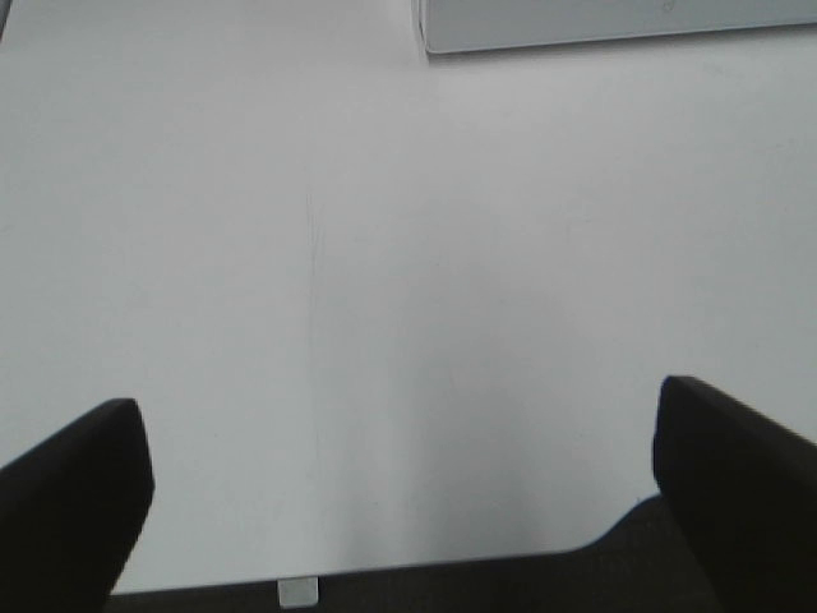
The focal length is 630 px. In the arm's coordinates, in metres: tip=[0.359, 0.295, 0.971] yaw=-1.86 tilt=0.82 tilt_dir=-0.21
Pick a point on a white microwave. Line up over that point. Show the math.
White microwave: at (455, 26)
Where the gripper would land: (430, 536)
Offset right in the picture ≈ 0.022 m
Offset up in the picture ≈ 0.341 m
Picture right, in the arm's axes = (cos(yaw), sin(yaw)) = (cos(-1.86), sin(-1.86)) = (-0.285, -0.958)
Picture up, in the arm's axes = (-sin(yaw), cos(yaw)) = (0.958, -0.285)
Move = offset right × picture right + offset up × picture up = 0.022 × (-0.285, -0.958) + 0.341 × (0.958, -0.285) = (0.320, -0.118) m
New position = tip + move = (0.359, 0.295) + (0.320, -0.118) = (0.679, 0.177) m
Length of the move = √(0.320² + (-0.118)²) = 0.341 m
Lined up to begin with (within 0.02 m)? 0.341 ≥ 0.02, so no
